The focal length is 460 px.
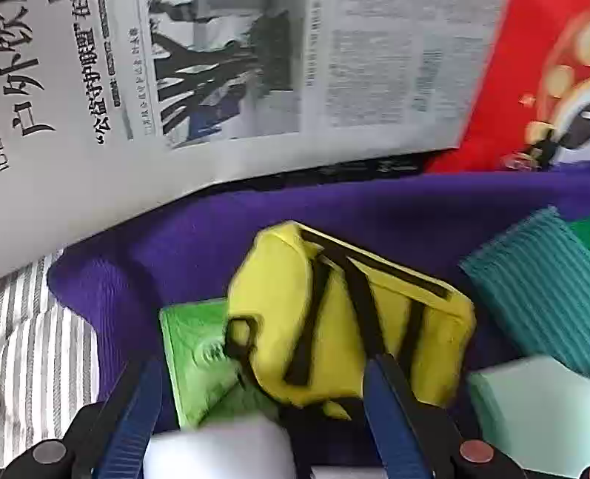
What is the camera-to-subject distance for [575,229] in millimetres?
261

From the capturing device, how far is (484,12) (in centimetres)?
17.3

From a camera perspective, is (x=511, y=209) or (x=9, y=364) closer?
(x=9, y=364)

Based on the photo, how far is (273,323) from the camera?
156 mm

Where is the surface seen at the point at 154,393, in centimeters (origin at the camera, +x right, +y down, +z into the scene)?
(-3.5, 3.9, 10.6)

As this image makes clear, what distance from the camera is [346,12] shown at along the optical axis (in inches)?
6.46

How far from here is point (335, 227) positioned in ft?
0.748

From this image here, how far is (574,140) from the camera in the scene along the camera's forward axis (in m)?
0.238

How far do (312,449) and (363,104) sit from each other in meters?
0.147

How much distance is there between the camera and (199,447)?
5.67 inches

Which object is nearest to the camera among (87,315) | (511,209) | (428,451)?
(428,451)

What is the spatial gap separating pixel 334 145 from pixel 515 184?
0.115m

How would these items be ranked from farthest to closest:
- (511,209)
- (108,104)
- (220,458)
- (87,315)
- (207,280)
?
(511,209), (207,280), (87,315), (108,104), (220,458)

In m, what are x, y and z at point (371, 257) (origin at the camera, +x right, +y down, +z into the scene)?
(0.033, 0.008, 0.195)

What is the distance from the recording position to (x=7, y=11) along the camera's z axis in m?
0.122

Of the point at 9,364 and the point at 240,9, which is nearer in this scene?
the point at 240,9

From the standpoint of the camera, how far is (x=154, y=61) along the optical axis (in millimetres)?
159

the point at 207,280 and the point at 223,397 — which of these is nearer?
the point at 223,397

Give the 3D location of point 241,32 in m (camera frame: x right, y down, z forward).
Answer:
(-0.019, -0.080, 0.161)

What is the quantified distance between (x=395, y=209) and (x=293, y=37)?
4.13 inches

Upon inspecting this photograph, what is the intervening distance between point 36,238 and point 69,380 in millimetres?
82

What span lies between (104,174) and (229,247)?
0.229ft

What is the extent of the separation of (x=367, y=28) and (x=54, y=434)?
8.95 inches
